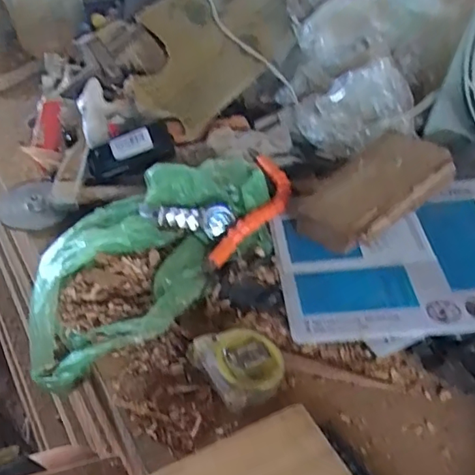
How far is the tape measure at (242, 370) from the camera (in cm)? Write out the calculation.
Endpoints: (208, 334), (262, 403)
Actual size ≈ 7.4 cm
Size in the image = √((262 − 208)² + (403 − 334)²) = 88 px
Focal length ≈ 520 px
Distance from the camera = focal length × actual size / size in the image = 520 × 7.4 / 88 = 43.7 cm
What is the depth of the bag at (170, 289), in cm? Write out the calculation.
Endpoints: (29, 355), (266, 179)
Actual size ≈ 30.8 cm
Size in the image = √((266 − 29)² + (355 − 179)²) = 295 px
Distance from the camera = focal length × actual size / size in the image = 520 × 30.8 / 295 = 54.3 cm
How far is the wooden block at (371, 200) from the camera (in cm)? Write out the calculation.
Endpoints: (305, 235), (440, 145)
Actual size ≈ 17.2 cm
Size in the image = √((440 − 305)² + (235 − 145)²) = 162 px
Distance from the camera = focal length × actual size / size in the image = 520 × 17.2 / 162 = 55.2 cm
